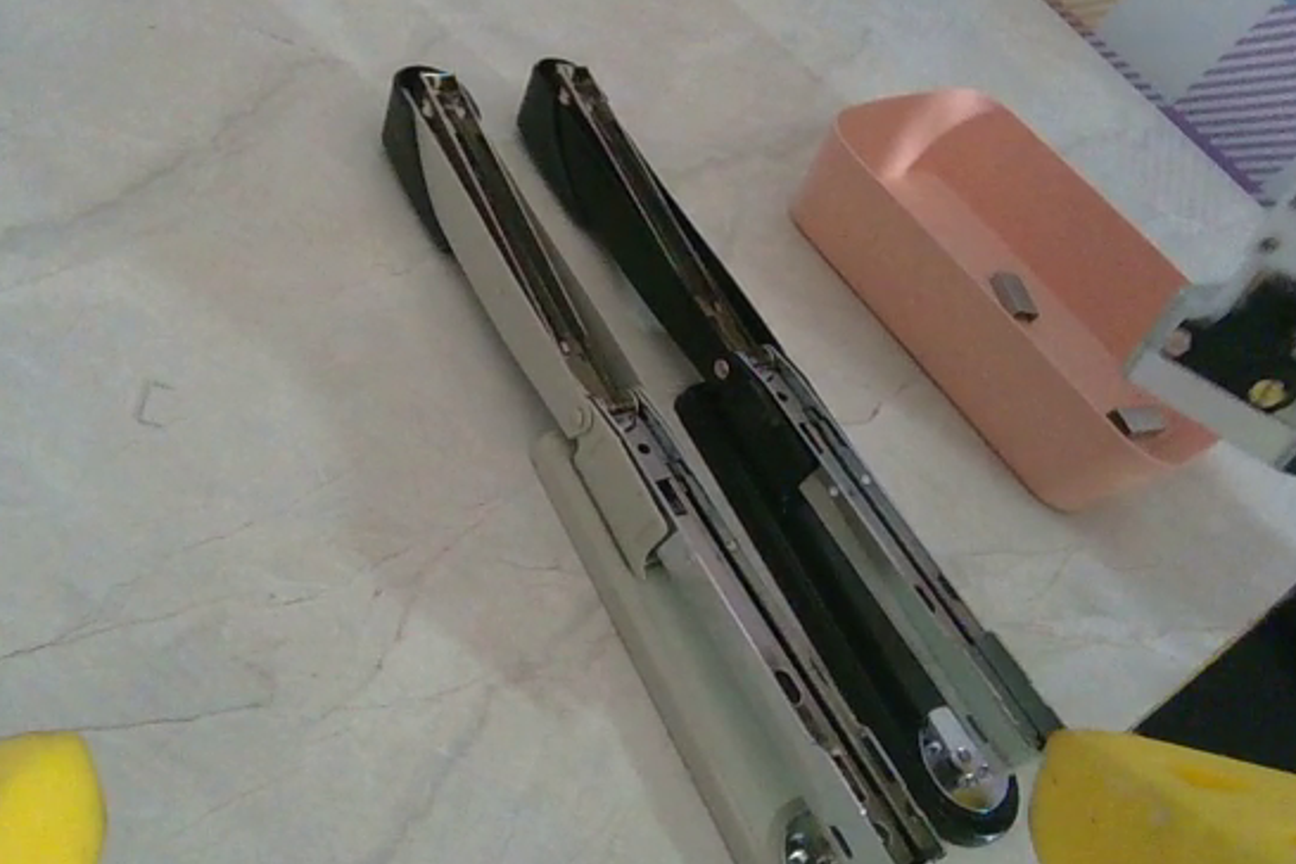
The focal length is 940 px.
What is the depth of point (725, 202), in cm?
37.9
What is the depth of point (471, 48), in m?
0.38
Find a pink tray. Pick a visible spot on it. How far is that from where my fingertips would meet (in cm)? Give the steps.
Where the fingertips would meet: pixel (566, 783), depth ≈ 9.3 cm
Pink tray: pixel (934, 191), depth ≈ 44.3 cm
Forward = object depth - fingertip depth = 44.3 - 9.3 = 35.0 cm
Right of the fingertips ≈ 17.8 cm
Down from the fingertips ≈ -14.9 cm
Total distance = sqrt(forward^2 + right^2 + down^2) = sqrt(35.0^2 + 17.8^2 + (-14.9)^2) = 42.0 cm
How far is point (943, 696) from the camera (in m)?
0.25
